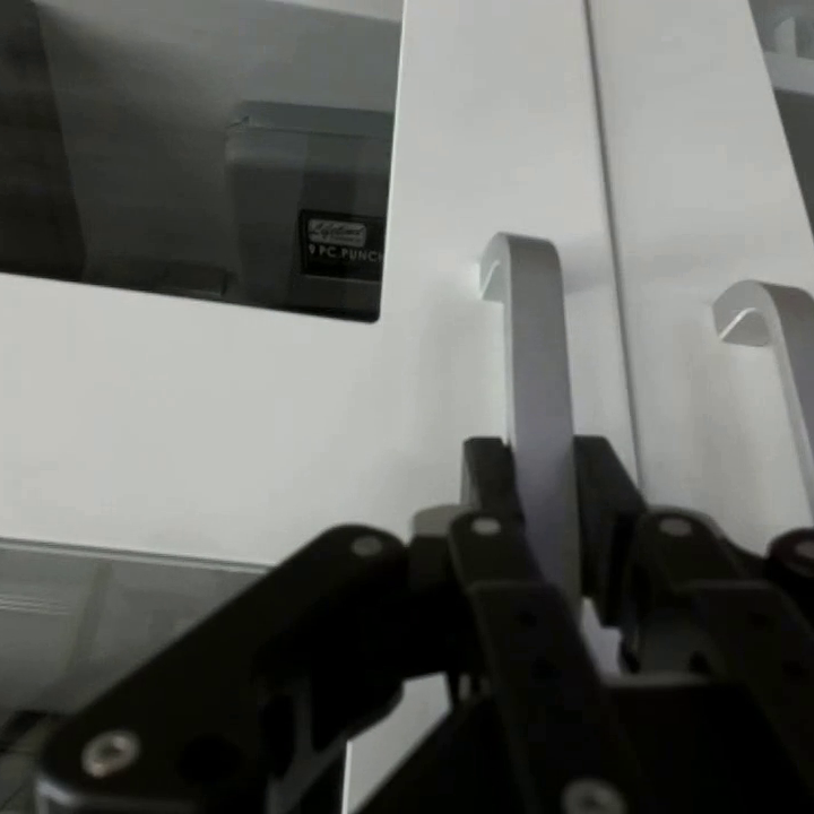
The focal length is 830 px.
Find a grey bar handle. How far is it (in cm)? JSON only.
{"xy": [521, 275], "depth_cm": 19.5}
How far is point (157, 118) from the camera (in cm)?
40.7
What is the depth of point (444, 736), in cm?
8.8
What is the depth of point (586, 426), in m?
0.206
